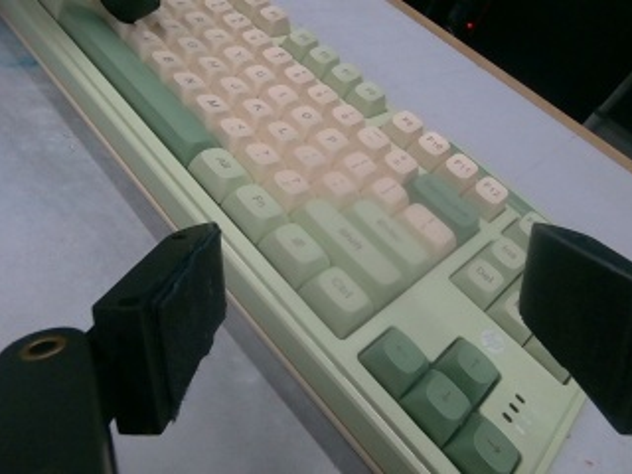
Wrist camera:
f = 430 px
| closer: the point at [180, 433] or the point at [307, 168] | The point at [180, 433] |
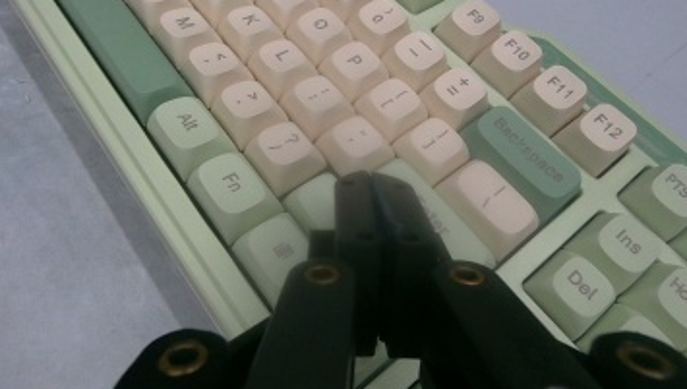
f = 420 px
| closer: the point at [246, 4] or the point at [645, 84] | The point at [246, 4] |
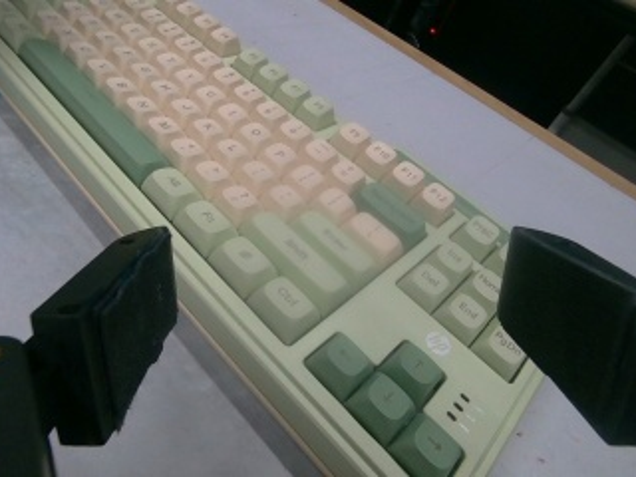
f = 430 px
| closer: the point at [511, 454] or the point at [589, 24] | The point at [511, 454] |
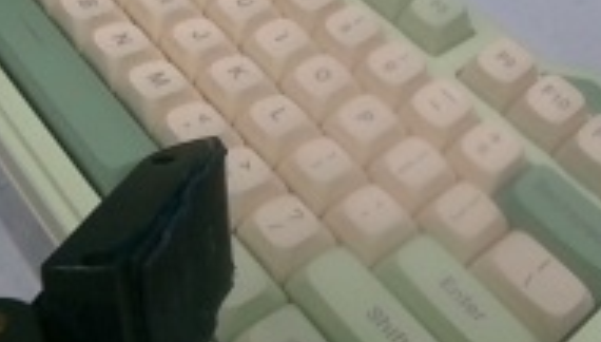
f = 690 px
| closer: the point at [580, 315] or the point at [504, 121] | The point at [580, 315] |
